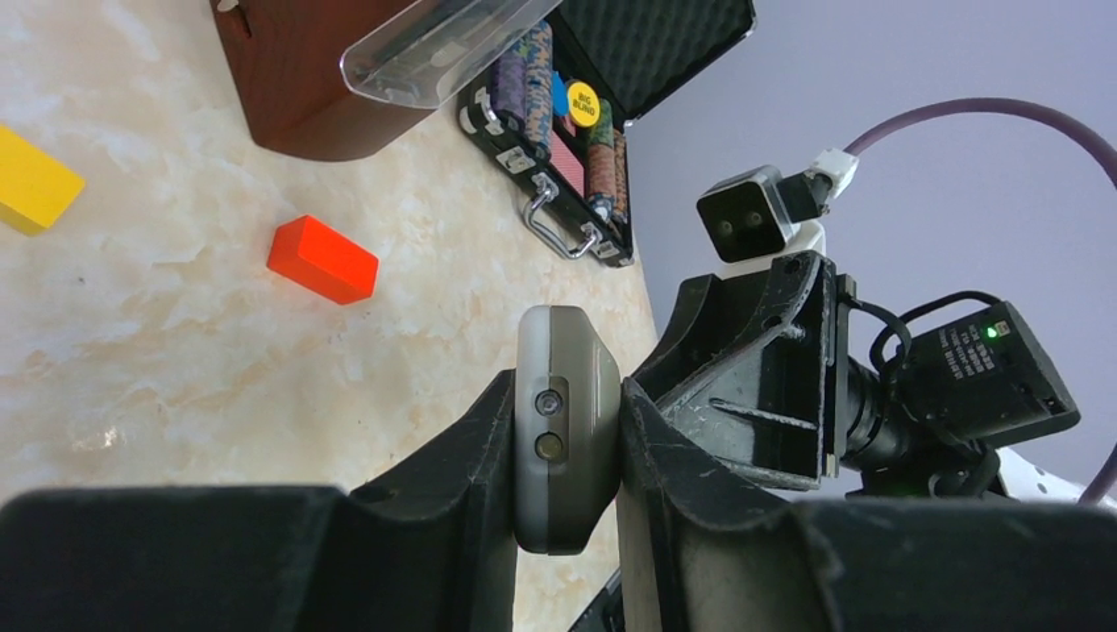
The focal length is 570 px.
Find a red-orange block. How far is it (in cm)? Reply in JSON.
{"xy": [319, 260], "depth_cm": 29.2}
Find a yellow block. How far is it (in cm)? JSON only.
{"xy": [40, 184], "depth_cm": 20.3}
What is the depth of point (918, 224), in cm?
71.7
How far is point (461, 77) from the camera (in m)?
0.319
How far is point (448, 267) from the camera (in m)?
0.427
